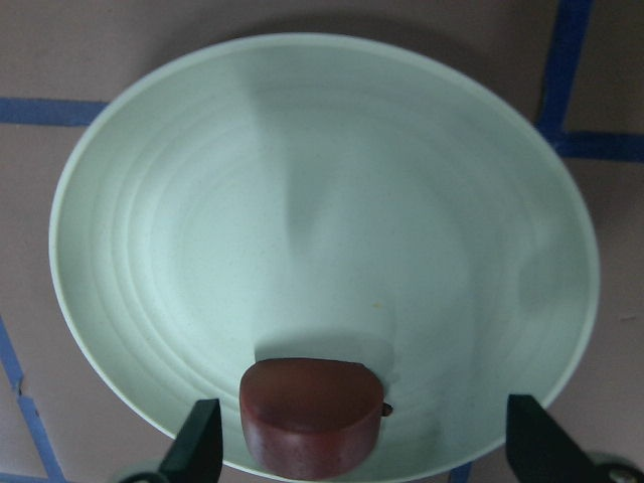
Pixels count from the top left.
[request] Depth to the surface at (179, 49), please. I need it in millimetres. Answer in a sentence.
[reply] Measured from the camera, the surface at (179, 49) is 151 mm away.
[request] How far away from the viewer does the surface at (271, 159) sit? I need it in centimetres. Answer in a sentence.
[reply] The z-distance from the camera to the surface at (271, 159) is 16.8 cm.
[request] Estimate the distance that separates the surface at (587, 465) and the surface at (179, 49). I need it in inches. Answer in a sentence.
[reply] A straight line from the surface at (587, 465) to the surface at (179, 49) would be 6.4 in long.
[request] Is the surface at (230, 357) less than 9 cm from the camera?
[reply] nope
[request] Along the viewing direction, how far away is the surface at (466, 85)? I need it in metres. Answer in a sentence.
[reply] The distance from the camera to the surface at (466, 85) is 0.137 m.
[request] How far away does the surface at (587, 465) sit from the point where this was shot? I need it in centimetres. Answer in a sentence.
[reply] The distance from the camera to the surface at (587, 465) is 10.8 cm.
